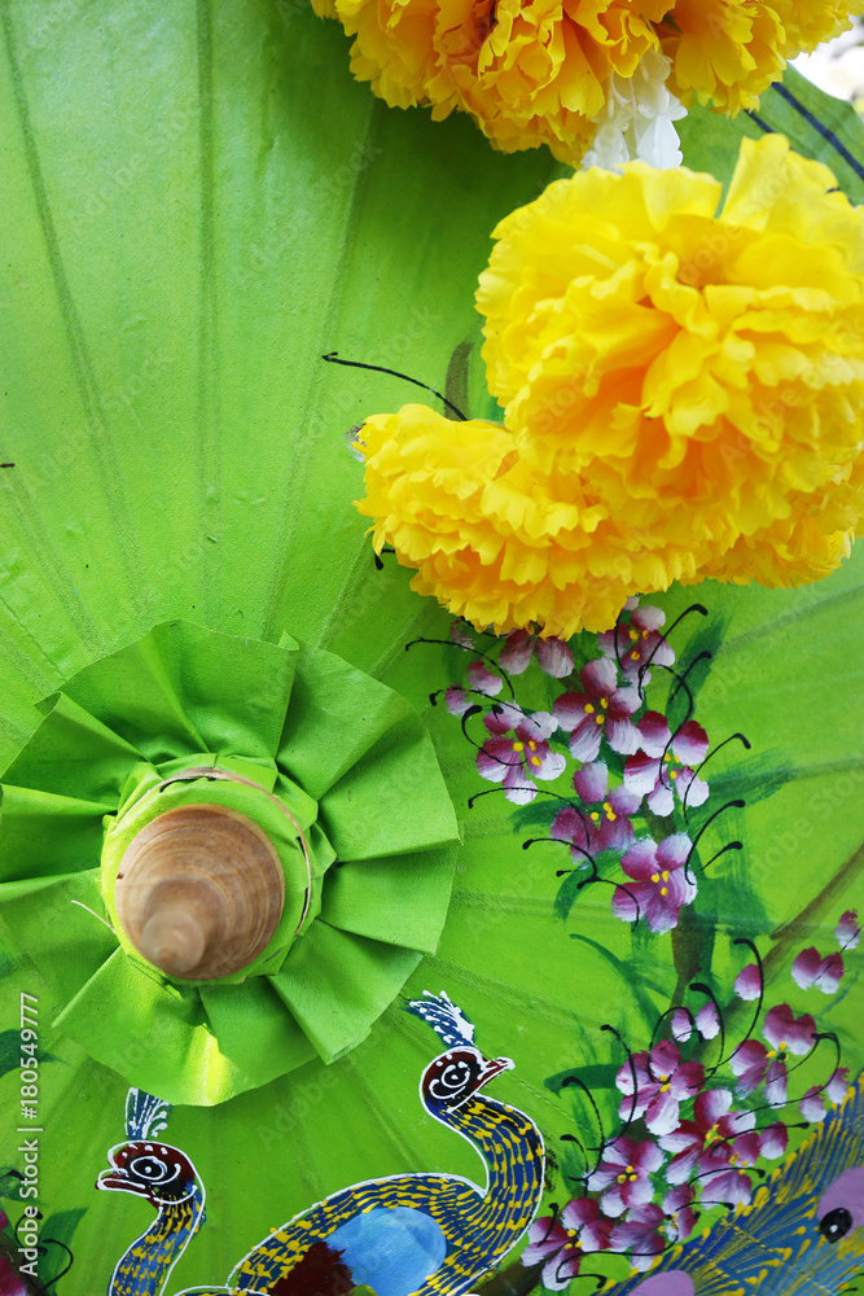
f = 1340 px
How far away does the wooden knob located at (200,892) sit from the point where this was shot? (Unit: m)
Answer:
Roughly 0.296 meters
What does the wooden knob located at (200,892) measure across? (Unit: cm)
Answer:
Roughly 4.0 centimeters
